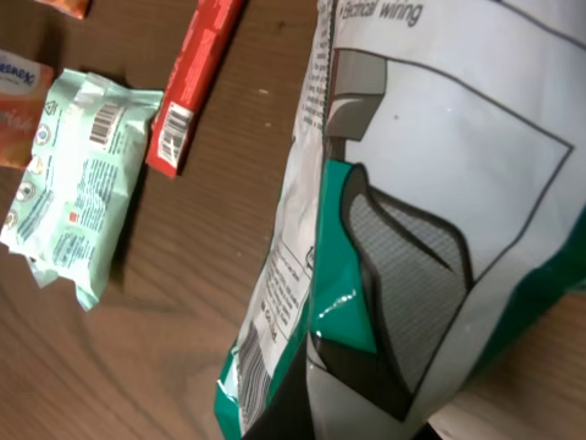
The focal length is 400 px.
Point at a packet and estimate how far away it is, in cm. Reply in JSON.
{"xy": [70, 203], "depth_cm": 23.7}
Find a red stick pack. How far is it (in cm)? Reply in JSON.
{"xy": [167, 157], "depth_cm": 22.5}
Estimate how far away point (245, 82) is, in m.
0.212
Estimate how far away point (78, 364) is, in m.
0.263
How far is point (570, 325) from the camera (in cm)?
15.2
